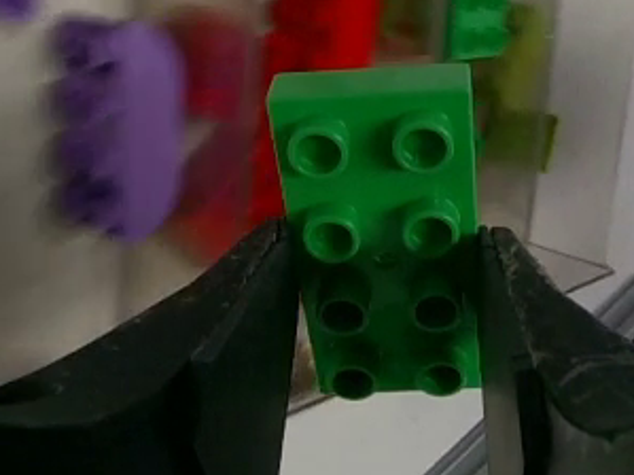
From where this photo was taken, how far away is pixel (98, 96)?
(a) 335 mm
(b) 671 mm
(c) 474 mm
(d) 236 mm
d
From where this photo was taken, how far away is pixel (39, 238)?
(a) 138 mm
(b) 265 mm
b
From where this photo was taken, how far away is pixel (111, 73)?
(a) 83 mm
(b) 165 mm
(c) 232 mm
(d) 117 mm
c
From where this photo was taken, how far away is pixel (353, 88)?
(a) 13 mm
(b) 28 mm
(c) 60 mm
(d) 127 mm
d
